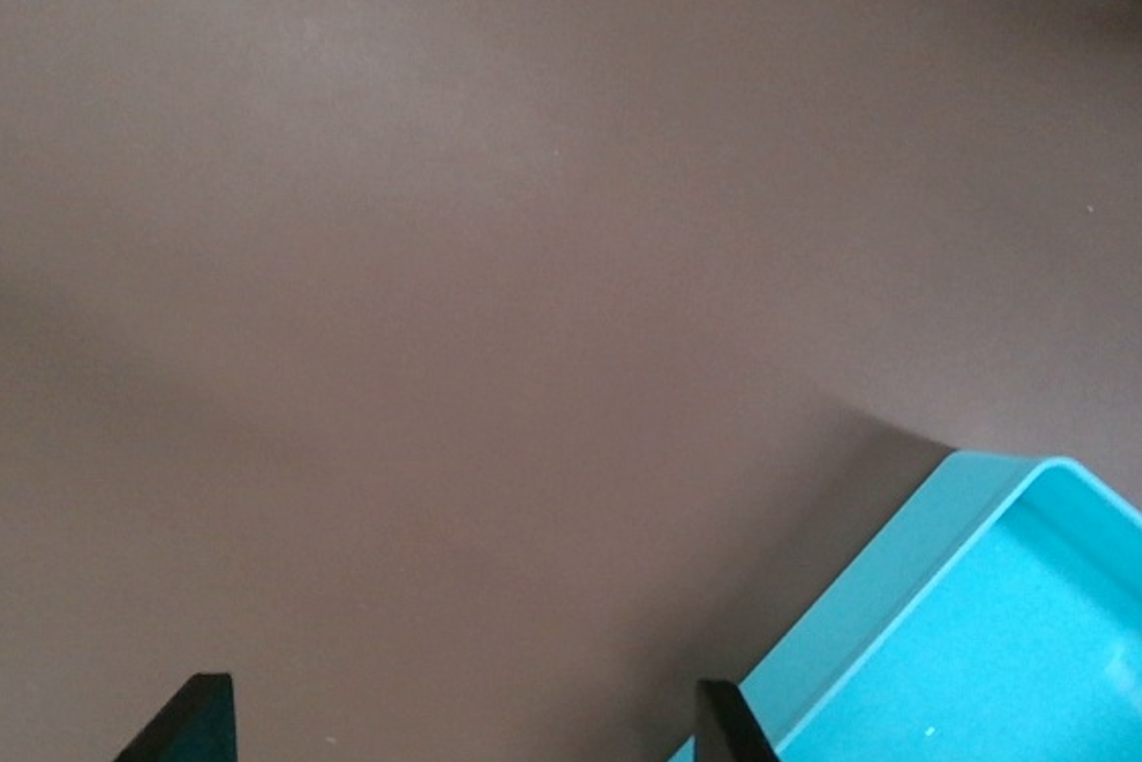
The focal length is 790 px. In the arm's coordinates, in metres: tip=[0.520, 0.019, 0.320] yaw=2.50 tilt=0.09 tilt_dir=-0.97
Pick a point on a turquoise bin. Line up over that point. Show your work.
Turquoise bin: pixel (976, 673)
Going straight down, the gripper lands at: (544, 462)
Offset right in the picture ≈ 0.262 m
Offset up in the picture ≈ -0.133 m
Picture right, in the arm's axes = (cos(yaw), sin(yaw)) = (cos(2.50), sin(2.50)) = (-0.801, 0.598)
Picture up, in the arm's axes = (-sin(yaw), cos(yaw)) = (-0.598, -0.801)
Move = offset right × picture right + offset up × picture up = 0.262 × (-0.801, 0.598) + (-0.133) × (-0.598, -0.801) = (-0.130, 0.263) m
New position = tip + move = (0.520, 0.019) + (-0.130, 0.263) = (0.390, 0.282) m
Length of the move = √((-0.130)² + 0.263²) = 0.293 m
Lined up already (within 0.02 m)? 0.293 ≥ 0.02, so no
